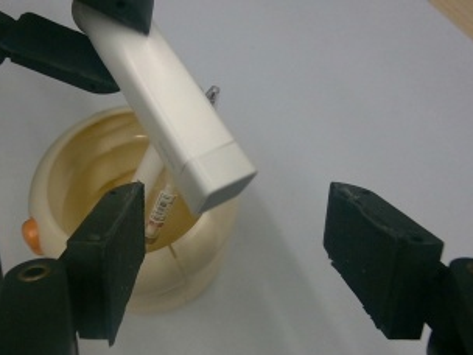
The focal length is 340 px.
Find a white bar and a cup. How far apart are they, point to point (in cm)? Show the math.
White bar: at (167, 106), depth ~ 10.4 cm
Cup: at (193, 263), depth ~ 15.2 cm
Offset in the image plane ~ 6.0 cm
Depth offset = 15.2 - 10.4 = 4.8 cm
Straight-line distance = sqrt(offset in the image plane**2 + depth offset**2) = sqrt(6.0**2 + 4.8**2) = 7.7 cm
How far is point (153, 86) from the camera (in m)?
0.107
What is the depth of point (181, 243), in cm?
14.7
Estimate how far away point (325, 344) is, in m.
0.220
